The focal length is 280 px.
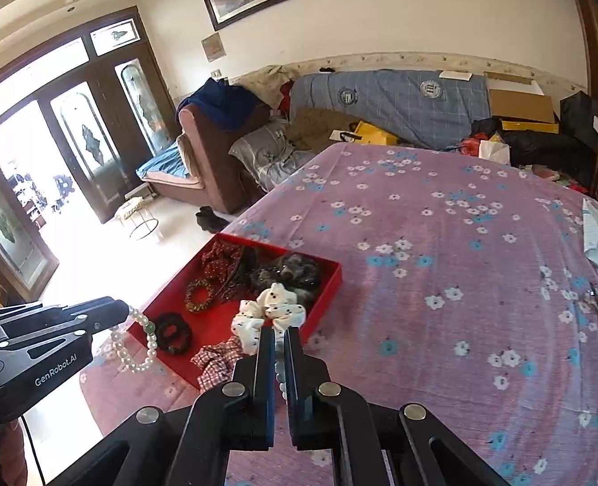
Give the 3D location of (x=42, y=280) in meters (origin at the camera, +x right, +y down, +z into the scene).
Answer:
(-2.871, 0.360, 2.079)

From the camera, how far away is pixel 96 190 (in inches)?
108.22

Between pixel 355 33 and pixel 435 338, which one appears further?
pixel 355 33

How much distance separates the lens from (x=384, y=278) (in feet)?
1.238

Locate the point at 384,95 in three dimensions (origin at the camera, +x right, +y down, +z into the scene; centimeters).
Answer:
(55.3, -92.6, 149.4)

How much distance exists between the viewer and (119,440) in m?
0.046

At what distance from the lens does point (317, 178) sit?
0.642 metres

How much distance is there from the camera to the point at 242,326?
0.930 feet

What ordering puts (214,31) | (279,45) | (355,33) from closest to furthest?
(355,33)
(279,45)
(214,31)

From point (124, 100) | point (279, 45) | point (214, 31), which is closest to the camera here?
point (279, 45)

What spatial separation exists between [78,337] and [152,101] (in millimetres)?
3962

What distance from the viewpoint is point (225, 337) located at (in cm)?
34.3

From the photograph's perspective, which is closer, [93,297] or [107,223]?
[93,297]

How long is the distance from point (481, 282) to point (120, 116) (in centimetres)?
385.2

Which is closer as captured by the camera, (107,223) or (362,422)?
(362,422)

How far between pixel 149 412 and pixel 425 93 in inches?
69.34

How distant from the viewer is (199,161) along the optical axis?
1.909m

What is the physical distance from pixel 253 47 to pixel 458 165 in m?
2.365

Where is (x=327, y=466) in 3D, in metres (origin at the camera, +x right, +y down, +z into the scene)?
(0.034, 0.214, 0.201)

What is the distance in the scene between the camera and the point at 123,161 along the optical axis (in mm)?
2950

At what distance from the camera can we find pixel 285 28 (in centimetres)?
178.8

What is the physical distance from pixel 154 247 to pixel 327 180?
1.968 m

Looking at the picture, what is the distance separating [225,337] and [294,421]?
0.993 feet
